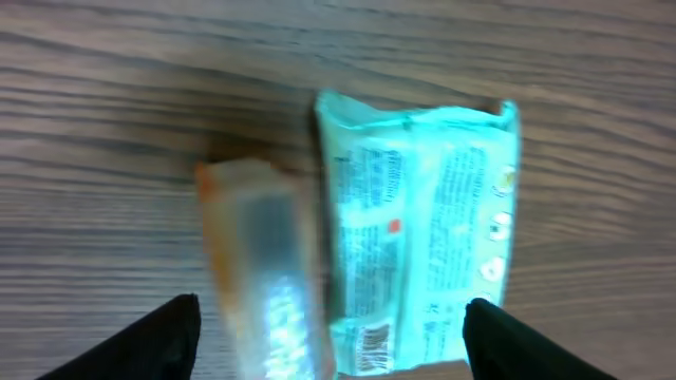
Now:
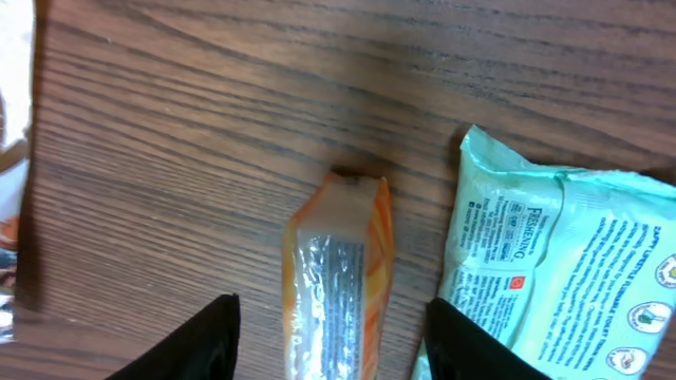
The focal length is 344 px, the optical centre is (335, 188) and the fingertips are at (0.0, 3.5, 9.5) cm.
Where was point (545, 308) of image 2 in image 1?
[422, 243]
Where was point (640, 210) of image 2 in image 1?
[470, 137]
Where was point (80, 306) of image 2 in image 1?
out of view
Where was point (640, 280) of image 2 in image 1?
[483, 196]
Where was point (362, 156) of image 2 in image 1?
[226, 140]
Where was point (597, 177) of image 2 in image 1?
[434, 117]
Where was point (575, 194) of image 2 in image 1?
[420, 134]
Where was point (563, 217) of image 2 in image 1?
[415, 156]
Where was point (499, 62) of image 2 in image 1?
[337, 31]
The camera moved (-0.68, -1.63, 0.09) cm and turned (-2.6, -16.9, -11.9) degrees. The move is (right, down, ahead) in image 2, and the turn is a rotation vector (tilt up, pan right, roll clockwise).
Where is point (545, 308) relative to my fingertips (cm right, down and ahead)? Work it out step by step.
Same point in image 1: (422, 243)
Lens distortion: small
With the camera's turn undone = (422, 243) rotated by (2.6, 16.9, 11.9) degrees = (526, 263)
Parallax in y = 263 - 308 = -45 px
Pixels from centre = 263 - 188 = 75 px
Depth = (focal length * move down - pixels from centre * move ahead) / parallax = (344 * (-1.63) - 75 * 0.09) / (-45) = (-560.72 - 6.75) / (-45) = -567.47 / (-45) = 12.6 cm
Right of the camera ~ 7.8 cm
Down from the camera ~ 4.5 cm
From the fingertips = (right, down, depth) - fingertips = (7.8, 4.5, 12.6) - (0.0, 3.5, 9.5) = (7.8, 1.0, 3.1) cm
Would closing now pinch that exact spot? no
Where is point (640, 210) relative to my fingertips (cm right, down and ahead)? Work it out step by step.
Same point in image 1: (470, 137)
Lens distortion: small
With the camera's turn undone = (470, 137) rotated by (2.6, 16.9, 11.9) degrees = (620, 156)
Parallax in y = 156 - 210 = -54 px
Pixels from centre = 156 - 188 = -32 px
Depth = (focal length * move down - pixels from centre * move ahead) / parallax = (344 * (-1.63) - (-32) * 0.09) / (-54) = (-560.72 - (-2.88)) / (-54) = -557.84 / (-54) = 10.3 cm
Right of the camera ~ 9.3 cm
Down from the camera ~ 0.7 cm
From the fingertips = (right, down, depth) - fingertips = (9.3, 0.7, 10.3) - (0.0, 3.5, 9.5) = (9.3, -2.8, 0.8) cm
Would closing now pinch that exact spot? no
